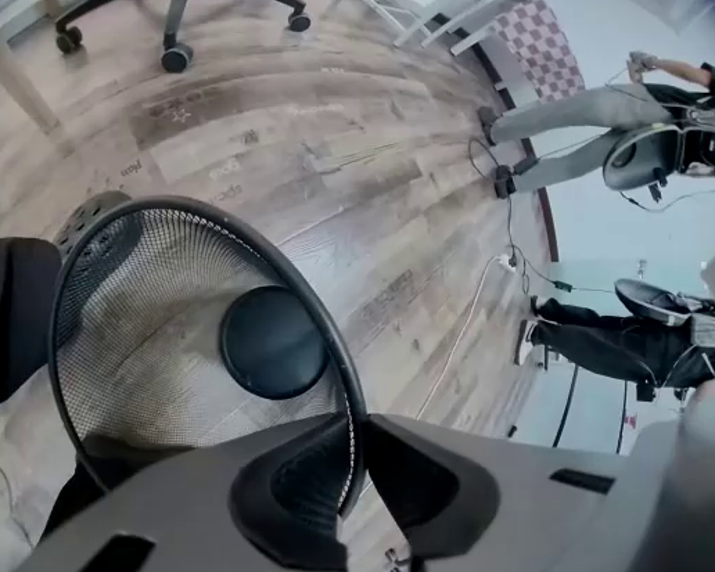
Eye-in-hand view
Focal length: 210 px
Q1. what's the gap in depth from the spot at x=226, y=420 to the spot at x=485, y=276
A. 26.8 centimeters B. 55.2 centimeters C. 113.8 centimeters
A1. B. 55.2 centimeters

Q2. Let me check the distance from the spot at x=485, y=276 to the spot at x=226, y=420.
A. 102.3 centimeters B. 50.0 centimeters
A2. A. 102.3 centimeters

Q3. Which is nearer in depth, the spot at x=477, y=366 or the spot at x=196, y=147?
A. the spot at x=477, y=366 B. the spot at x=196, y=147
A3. B. the spot at x=196, y=147

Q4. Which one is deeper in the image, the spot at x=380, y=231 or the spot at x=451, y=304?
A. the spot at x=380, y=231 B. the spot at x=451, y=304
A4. B. the spot at x=451, y=304

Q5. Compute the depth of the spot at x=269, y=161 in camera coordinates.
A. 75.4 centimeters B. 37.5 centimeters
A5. B. 37.5 centimeters

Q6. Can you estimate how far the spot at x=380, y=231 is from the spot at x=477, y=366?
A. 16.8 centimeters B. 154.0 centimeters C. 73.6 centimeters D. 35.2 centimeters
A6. C. 73.6 centimeters

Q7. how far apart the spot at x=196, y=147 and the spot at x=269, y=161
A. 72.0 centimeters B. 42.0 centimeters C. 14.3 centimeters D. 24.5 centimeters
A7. C. 14.3 centimeters

